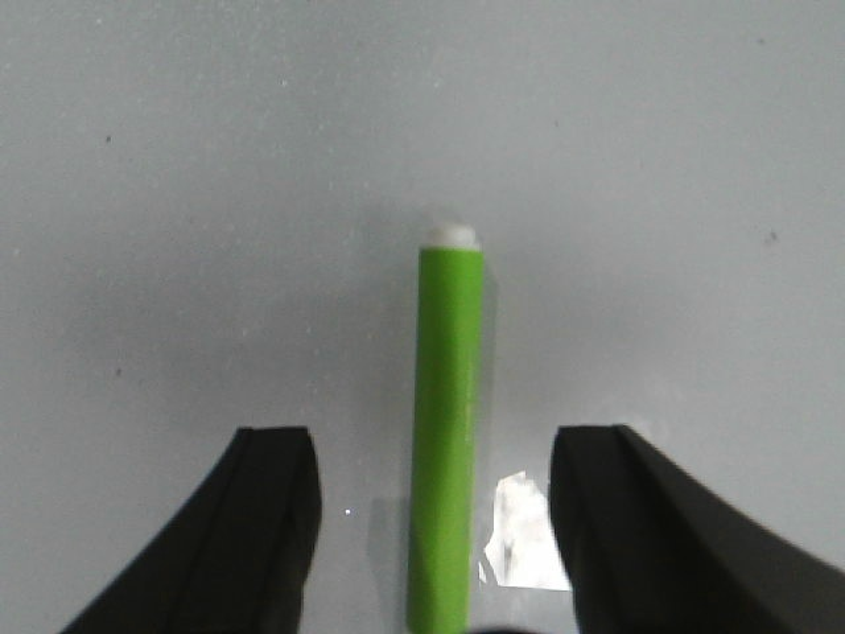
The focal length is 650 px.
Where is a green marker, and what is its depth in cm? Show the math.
Location: (450, 258)
Endpoints: (414, 428), (473, 430)
Size in the image = √((473 - 414)² + (430 - 428)²) = 59 px
Real size ≈ 1.5 cm
Depth = focal length · real size / size in the image = 650 · 1.5 / 59 = 16.5 cm
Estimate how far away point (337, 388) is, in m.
0.17
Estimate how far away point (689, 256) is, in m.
0.17
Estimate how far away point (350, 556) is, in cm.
17.3
